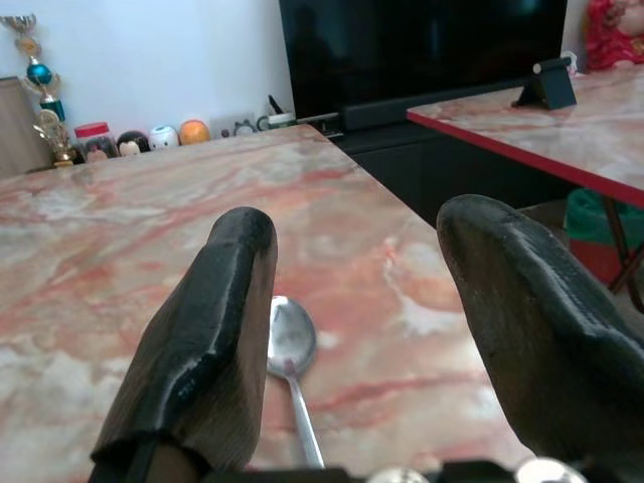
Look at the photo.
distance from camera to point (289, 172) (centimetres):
56.9
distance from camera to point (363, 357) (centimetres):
23.1
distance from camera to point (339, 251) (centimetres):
34.6
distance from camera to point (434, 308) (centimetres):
26.2
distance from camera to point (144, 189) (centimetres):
58.7
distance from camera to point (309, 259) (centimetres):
34.1
